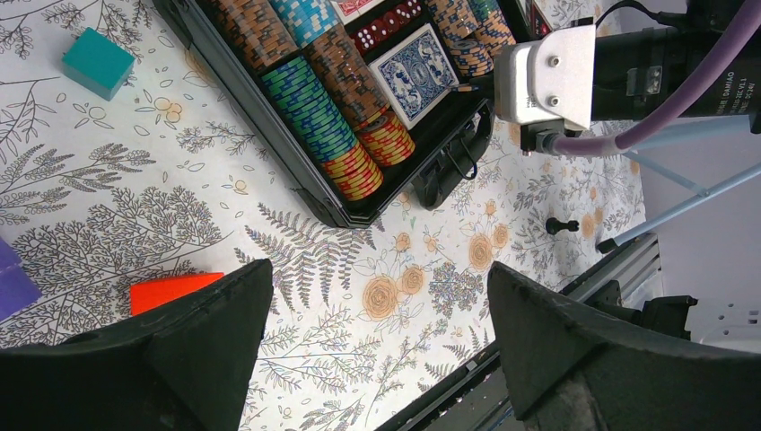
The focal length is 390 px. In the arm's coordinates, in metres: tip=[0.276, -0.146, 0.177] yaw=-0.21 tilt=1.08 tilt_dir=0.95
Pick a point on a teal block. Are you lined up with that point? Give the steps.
Teal block: at (99, 63)
Where the gripper would land if lowered straight down: (243, 256)
Error right in the picture ≈ -0.092 m
Error up in the picture ≈ 0.109 m
Picture right, in the arm's axes = (cos(yaw), sin(yaw)) = (cos(-0.21), sin(-0.21)) = (0.978, -0.208)
Picture up, in the arm's axes = (-sin(yaw), cos(yaw)) = (0.208, 0.978)
Move = error right × picture right + error up × picture up = -0.092 × (0.978, -0.208) + 0.109 × (0.208, 0.978) = (-0.067, 0.126) m
Target = tip + move = (0.276, -0.146) + (-0.067, 0.126) = (0.209, -0.020) m
Length of the move = √((-0.067)² + 0.126²) = 0.143 m
Lined up (within 0.02 m)? 0.143 ≥ 0.02, so no
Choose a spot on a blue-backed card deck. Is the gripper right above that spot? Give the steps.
Blue-backed card deck: at (413, 71)
Where the gripper would land if lowered straight down: (243, 256)
Error right in the picture ≈ 0.137 m
Error up in the picture ≈ 0.167 m
Picture right, in the arm's axes = (cos(yaw), sin(yaw)) = (cos(-0.21), sin(-0.21)) = (0.978, -0.208)
Picture up, in the arm's axes = (-sin(yaw), cos(yaw)) = (0.208, 0.978)
Move = error right × picture right + error up × picture up = 0.137 × (0.978, -0.208) + 0.167 × (0.208, 0.978) = (0.169, 0.135) m
Target = tip + move = (0.276, -0.146) + (0.169, 0.135) = (0.445, -0.011) m
Length of the move = √(0.169² + 0.135²) = 0.216 m
Lined up (within 0.02 m)? 0.216 ≥ 0.02, so no
